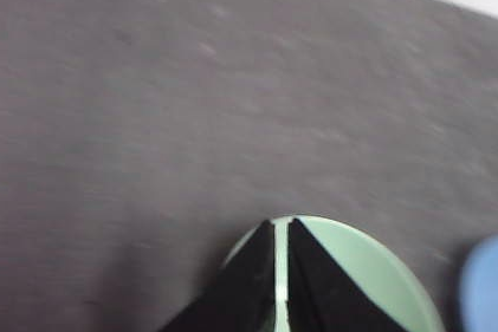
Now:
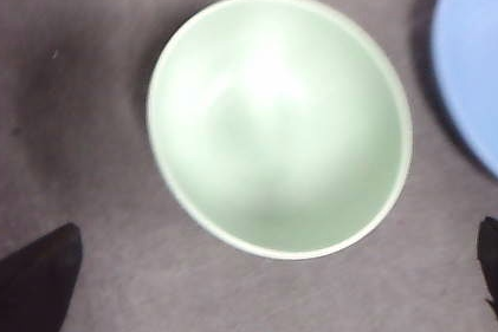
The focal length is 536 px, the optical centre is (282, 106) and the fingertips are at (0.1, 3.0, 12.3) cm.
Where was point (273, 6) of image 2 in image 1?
[342, 232]
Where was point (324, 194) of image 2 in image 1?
out of view
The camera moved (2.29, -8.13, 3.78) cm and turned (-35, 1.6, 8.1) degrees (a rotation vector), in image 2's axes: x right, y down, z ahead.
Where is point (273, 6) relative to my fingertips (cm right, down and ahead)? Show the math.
Same point in image 1: (342, 232)
Lens distortion: small
Corrected for the turn = (342, 232) rotated by (35, -1.6, -8.1) degrees = (323, -116)
Shift in y = -116 - 6 = -122 px
Pixels from centre = -116 - 106 = -222 px
Depth = (focal length × move down - pixels from centre × move ahead) / shift = (536 × (-8.13) - (-222) × 3.78) / (-122) = (-4357.68 - (-839.16)) / (-122) = -3518.52 / (-122) = 28.8 cm
Right of the camera = (x - centre x) × depth / focal length = (273 - 282) × 28.8 / 536 = -0.5 cm
Down from the camera = (y - centre y) × depth / focal length = (6 - 106) × 28.8 / 536 = -5.4 cm
From the fingertips = (right, down, depth) - fingertips = (-0.5, -5.4, 28.8) - (0.1, 3.0, 12.3) = (-0.6, -8.4, 16.5) cm
Between the fingers? no
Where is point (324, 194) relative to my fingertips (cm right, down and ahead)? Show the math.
Same point in image 1: out of view, so can't triangulate
Depth ≈ 29.3 cm
Right of the camera = (x - centre x) × depth / focal length = (324 - 282) × 29.3 / 536 = 2.3 cm
Down from the camera = (y - centre y) × depth / focal length = (194 - 106) × 29.3 / 536 = 4.8 cm
From the fingertips = (right, down, depth) - fingertips = (2.3, 4.8, 29.3) - (0.1, 3.0, 12.3) = (2.2, 1.8, 17.0) cm
Between the fingers? no
